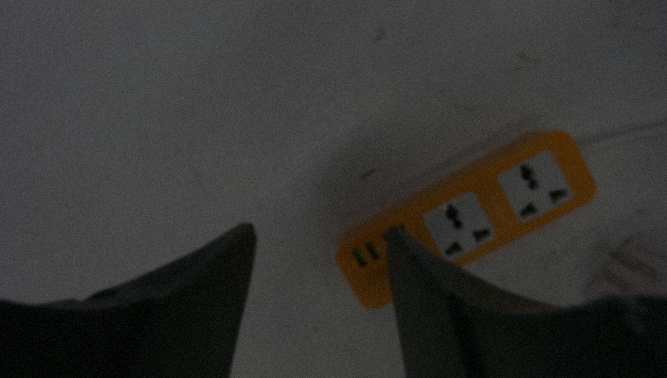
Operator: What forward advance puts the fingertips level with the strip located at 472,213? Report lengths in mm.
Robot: 40 millimetres
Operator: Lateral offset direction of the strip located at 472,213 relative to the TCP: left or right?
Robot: Right
